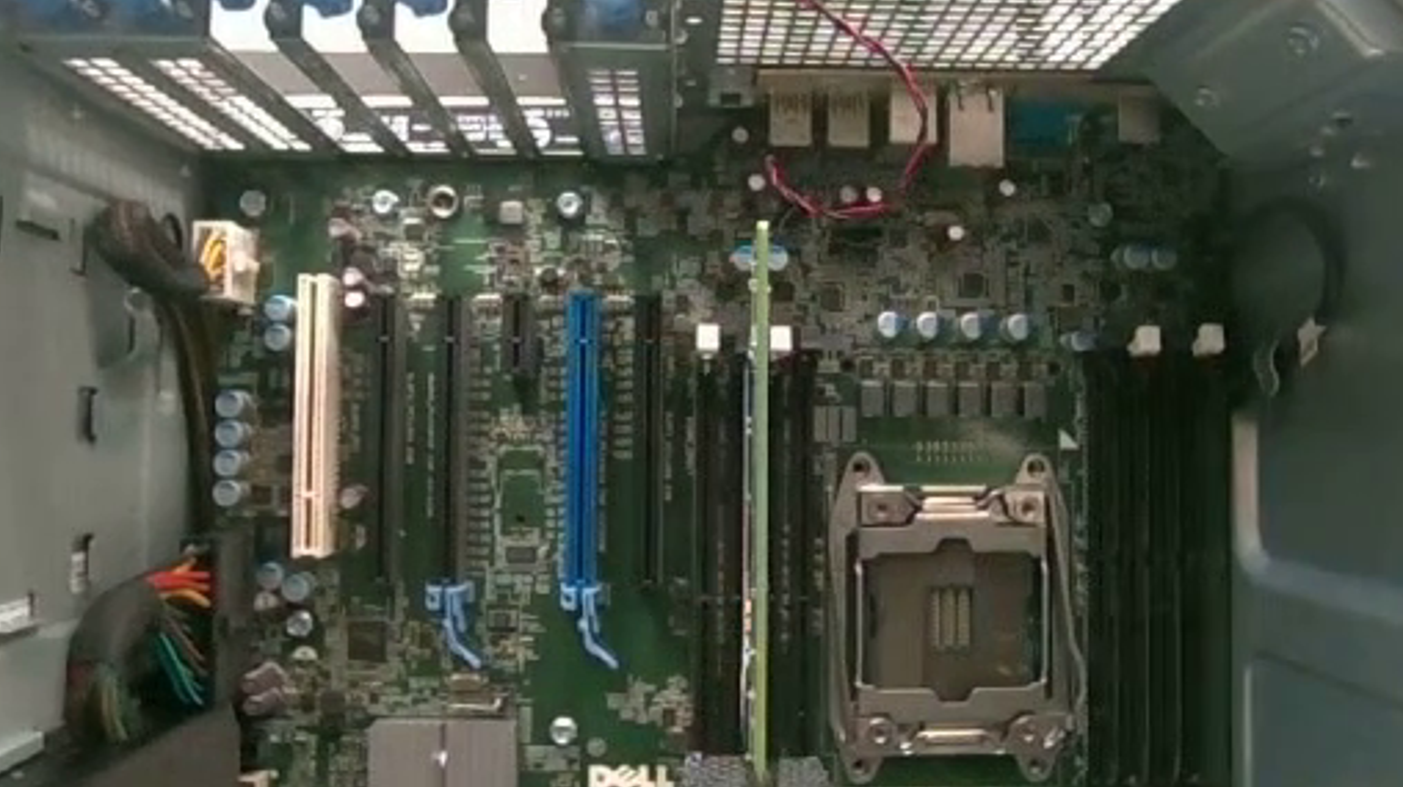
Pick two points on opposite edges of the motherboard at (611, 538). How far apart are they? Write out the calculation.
Real span ≈ 30.2 cm
Endpoints: (256, 546), (1214, 526)
Span in pixels = sqrt((1214 - 256)^2 + (546 - 526)^2) = 958 px
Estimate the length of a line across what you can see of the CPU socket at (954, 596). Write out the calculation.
Real span ≈ 8.3 cm
Endpoints: (954, 487), (954, 755)
Span in pixels = 755 - 487 = 268 px
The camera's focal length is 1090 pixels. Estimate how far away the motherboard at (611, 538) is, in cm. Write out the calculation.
Depth = focal length * real span / span in pixels = 1090 * 30.2 / 958 = 34.4 cm
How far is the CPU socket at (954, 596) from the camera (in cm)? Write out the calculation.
Depth = focal length * real span / span in pixels = 1090 * 8.3 / 268 = 33.8 cm
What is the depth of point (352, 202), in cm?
34.5
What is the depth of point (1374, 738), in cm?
27.7
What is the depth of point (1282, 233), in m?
0.319
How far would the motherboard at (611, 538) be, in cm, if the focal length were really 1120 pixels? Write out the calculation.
Depth = focal length * real span / span in pixels = 1120 * 30.2 / 958 = 35.3 cm
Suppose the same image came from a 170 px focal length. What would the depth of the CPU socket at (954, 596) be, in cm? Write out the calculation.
Depth = focal length * real span / span in pixels = 170 * 8.3 / 268 = 5.3 cm
